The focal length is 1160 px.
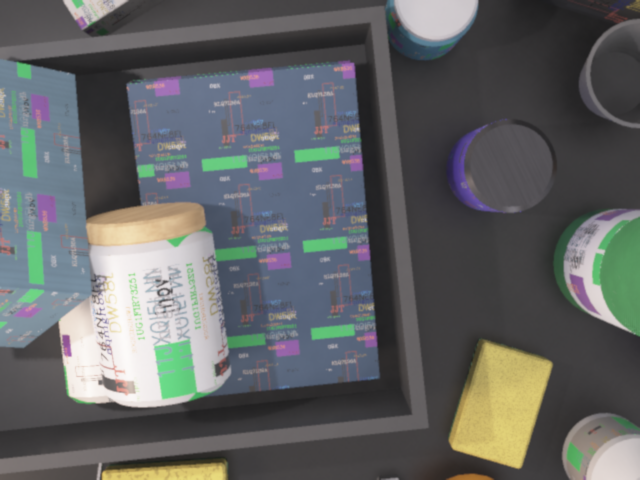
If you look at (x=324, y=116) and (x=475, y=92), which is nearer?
(x=324, y=116)

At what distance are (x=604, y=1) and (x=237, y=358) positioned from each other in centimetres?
38.3

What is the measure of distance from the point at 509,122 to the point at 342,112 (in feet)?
0.390

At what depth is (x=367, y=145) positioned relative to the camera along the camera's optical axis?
0.935 metres

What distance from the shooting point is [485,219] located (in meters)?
0.940

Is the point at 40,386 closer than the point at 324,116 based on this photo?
No

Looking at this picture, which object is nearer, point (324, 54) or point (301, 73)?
point (301, 73)

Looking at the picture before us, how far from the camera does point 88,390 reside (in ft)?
2.868

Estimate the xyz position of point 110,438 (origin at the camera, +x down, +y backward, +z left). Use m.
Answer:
(0.147, -0.860, 0.155)

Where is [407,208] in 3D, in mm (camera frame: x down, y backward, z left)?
(-25, -940, -71)

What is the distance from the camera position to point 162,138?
0.830 meters

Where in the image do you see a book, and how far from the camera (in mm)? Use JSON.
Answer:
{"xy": [271, 212], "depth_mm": 846}

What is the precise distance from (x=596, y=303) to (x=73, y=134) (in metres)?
0.384

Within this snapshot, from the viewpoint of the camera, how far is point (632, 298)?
0.709 metres

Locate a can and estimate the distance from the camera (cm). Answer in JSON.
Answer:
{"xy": [502, 167], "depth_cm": 81.7}

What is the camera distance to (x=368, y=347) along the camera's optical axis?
0.871 metres

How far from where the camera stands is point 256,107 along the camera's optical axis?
83.0cm

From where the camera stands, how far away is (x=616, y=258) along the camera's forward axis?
750 mm

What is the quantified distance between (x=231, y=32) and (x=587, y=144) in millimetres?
312
